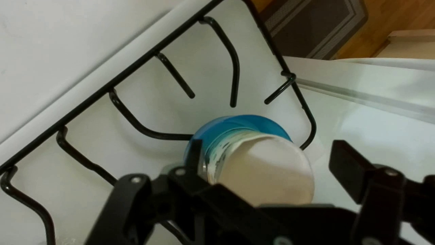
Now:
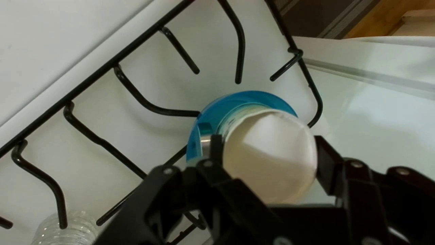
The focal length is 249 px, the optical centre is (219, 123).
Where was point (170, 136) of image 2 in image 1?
[164, 160]
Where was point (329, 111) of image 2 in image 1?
[322, 132]
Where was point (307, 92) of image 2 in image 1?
[300, 113]
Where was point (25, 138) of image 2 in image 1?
[16, 164]
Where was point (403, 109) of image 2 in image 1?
[394, 130]
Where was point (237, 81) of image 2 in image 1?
[232, 105]
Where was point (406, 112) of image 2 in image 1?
[398, 133]
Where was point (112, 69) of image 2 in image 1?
[107, 94]
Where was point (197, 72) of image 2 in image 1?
[192, 96]
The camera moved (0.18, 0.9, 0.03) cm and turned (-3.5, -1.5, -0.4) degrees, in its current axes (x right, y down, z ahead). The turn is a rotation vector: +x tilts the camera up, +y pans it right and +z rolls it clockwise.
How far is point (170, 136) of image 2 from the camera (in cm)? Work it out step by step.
In image 1: (164, 160)
Lens distortion: small
Corrected for the turn = (164, 160) rotated by (3.5, 1.5, 0.4) degrees = (171, 144)
Disparity in y = 144 - 136 = 8 px, too small to triangulate
Depth ~ 30.2 cm
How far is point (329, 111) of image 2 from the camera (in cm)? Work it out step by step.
In image 1: (322, 132)
Lens distortion: small
Corrected for the turn = (322, 132) rotated by (3.5, 1.5, 0.4) degrees = (330, 118)
Disparity in y = 118 - 111 = 7 px, too small to triangulate
Depth ~ 41.0 cm
